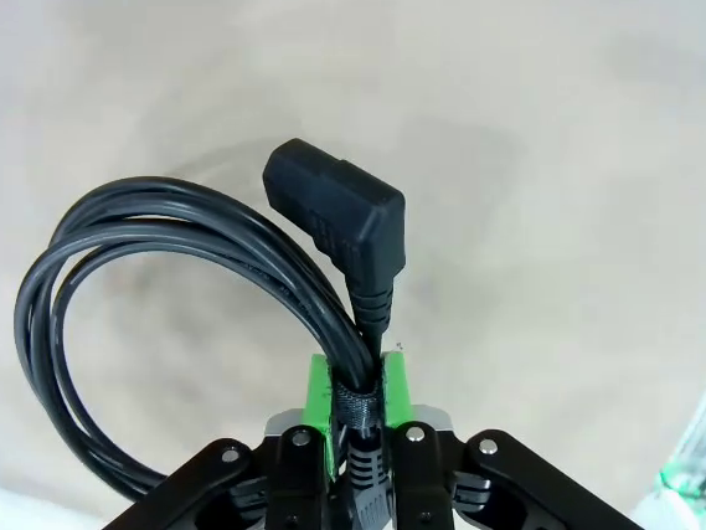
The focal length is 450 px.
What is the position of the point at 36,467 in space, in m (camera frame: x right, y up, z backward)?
(-0.242, -0.153, -0.258)

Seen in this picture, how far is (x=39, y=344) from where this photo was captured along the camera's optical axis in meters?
0.138

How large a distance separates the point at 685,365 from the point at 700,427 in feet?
1.193

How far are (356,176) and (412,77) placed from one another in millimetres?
77

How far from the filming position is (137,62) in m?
0.157

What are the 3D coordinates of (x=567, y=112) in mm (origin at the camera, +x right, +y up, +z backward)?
(89, 64, -166)

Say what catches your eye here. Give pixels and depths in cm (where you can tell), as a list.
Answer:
- chunky black plug [338, 204]: 10.6 cm
- coiled black cable [151, 206]

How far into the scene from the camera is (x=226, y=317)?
0.203 metres

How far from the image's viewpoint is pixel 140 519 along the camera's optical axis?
0.254ft

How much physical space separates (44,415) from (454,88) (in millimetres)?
302

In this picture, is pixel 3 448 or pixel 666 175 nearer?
pixel 666 175

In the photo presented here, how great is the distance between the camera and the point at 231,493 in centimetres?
9.2

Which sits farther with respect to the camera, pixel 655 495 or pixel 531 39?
pixel 655 495

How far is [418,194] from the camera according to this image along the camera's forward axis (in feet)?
0.593

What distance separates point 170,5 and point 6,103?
0.097 m

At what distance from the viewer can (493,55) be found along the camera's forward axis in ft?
0.518

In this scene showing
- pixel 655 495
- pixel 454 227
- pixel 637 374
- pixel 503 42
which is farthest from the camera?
pixel 655 495

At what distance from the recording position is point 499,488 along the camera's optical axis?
92 millimetres
